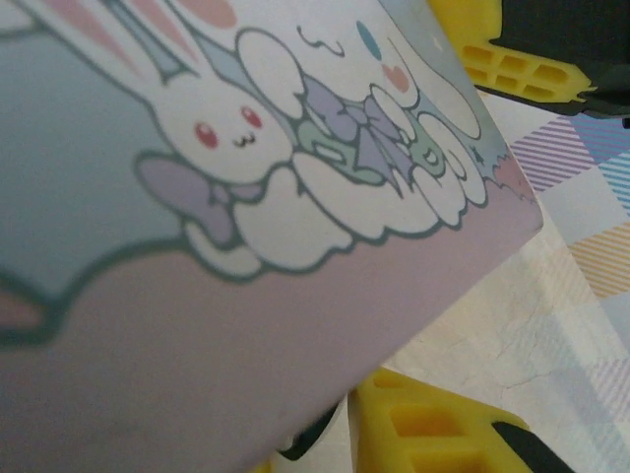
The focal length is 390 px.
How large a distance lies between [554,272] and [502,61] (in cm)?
36.2

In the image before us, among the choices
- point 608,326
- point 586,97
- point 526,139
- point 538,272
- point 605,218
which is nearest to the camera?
point 586,97

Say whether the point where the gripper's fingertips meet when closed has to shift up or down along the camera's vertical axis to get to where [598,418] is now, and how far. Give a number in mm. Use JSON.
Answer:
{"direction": "down", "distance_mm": 106}

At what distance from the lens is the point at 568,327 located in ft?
1.163

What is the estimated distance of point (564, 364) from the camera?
0.991 ft

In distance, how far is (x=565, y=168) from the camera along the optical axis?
22.38 inches

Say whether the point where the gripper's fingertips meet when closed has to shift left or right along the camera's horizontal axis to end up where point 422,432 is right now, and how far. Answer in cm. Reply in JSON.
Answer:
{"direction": "right", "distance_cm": 2.0}

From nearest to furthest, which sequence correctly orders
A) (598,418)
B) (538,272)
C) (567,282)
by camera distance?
(598,418), (538,272), (567,282)

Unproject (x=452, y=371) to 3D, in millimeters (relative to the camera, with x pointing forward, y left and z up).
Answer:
(183, -68, -63)

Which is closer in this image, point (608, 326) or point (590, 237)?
point (608, 326)

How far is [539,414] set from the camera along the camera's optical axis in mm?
229

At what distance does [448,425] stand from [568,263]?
1.675 feet

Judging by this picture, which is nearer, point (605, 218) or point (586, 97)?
point (586, 97)

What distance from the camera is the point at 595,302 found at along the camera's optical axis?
0.488 m

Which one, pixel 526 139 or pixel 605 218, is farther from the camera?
pixel 526 139

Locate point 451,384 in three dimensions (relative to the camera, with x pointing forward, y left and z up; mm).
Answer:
(177, -66, -68)

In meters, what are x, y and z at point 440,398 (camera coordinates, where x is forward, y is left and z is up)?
(0.071, -0.024, -0.030)

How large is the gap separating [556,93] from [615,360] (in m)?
0.435

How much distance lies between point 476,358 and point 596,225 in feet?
1.587

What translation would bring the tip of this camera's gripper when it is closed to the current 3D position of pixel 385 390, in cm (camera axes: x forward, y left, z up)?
(-1.9, -1.4, 0.6)

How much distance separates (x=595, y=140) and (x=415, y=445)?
64.6cm

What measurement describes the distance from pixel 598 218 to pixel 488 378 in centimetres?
48.3

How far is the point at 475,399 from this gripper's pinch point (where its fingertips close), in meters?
0.131

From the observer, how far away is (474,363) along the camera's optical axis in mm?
202

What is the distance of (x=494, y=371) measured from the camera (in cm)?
21.3

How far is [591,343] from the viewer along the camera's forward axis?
0.386m

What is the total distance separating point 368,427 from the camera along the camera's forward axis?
0.209 ft
